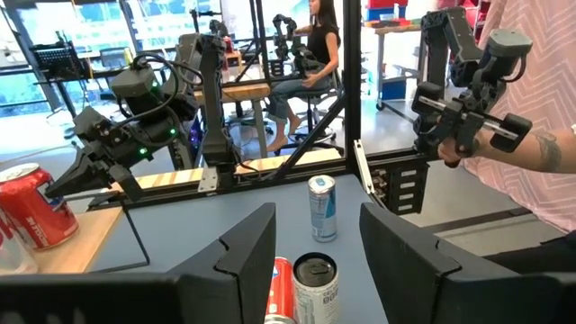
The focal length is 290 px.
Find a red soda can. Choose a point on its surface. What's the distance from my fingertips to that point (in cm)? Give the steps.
Where the fingertips would meet: pixel (317, 215), depth: about 11.0 cm
Red soda can: pixel (40, 216), depth: about 39.6 cm
Forward = object depth - fingertip depth = 39.6 - 11.0 = 28.6 cm
Right of the fingertips: about -35.3 cm
Down from the fingertips: about 5.2 cm
Total distance = sqrt(forward^2 + right^2 + down^2) = sqrt(28.6^2 + (-35.3)^2 + 5.2^2) = 45.7 cm
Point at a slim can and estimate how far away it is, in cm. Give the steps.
Location: (322, 183)
Edge pixels: (321, 175), (324, 241)
Size in the image = sqrt((324 - 321)^2 + (241 - 175)^2) = 66 px
True size: about 13.8 cm
Distance from the camera = focal length * true size / size in the image = 290 * 13.8 / 66 = 60.6 cm
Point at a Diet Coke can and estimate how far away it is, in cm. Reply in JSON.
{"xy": [16, 261], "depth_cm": 36.4}
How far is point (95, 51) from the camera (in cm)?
305.9
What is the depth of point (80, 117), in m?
0.415
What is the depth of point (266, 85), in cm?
186.9
